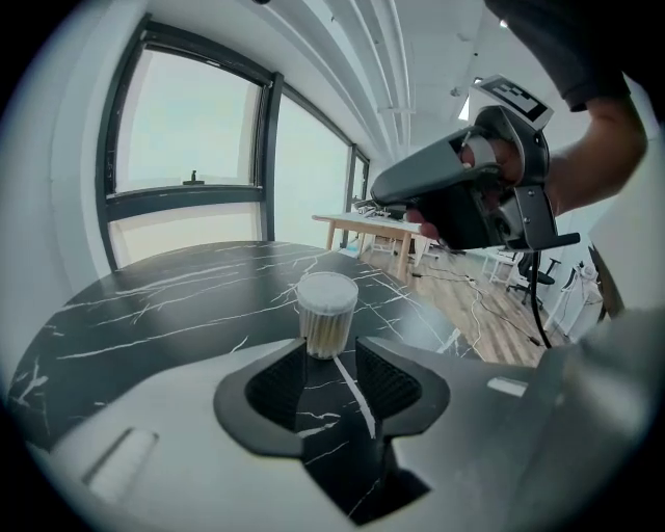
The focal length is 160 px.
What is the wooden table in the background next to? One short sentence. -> The wooden table is next to the windows.
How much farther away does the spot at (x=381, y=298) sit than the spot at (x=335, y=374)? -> Looks like 0.129 m.
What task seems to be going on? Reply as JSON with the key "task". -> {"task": "using a hand-held gripper to grasp or place a small container"}
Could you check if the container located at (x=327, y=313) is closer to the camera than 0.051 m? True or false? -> false
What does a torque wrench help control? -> How tightly a fastener is turned
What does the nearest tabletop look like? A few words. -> Black marble pattern with white veins
